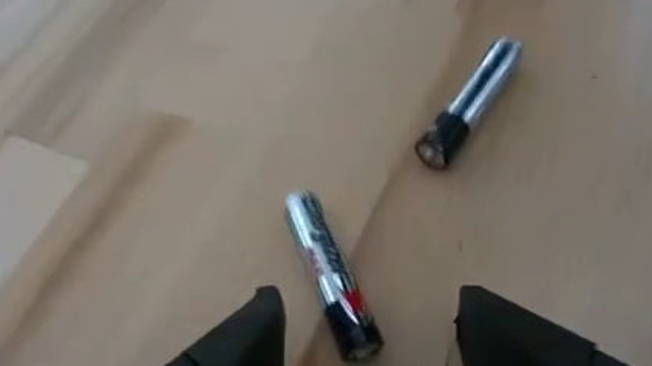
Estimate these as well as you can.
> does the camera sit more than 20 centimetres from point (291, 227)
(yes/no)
No.
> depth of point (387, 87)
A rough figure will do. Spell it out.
Sixteen centimetres.
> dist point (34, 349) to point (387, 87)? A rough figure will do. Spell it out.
Twelve centimetres.
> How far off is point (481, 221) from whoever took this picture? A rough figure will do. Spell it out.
Thirteen centimetres.
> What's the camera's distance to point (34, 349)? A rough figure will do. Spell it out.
Thirteen centimetres.
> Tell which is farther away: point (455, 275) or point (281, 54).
Point (281, 54).
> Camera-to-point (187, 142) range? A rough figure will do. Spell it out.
Sixteen centimetres.
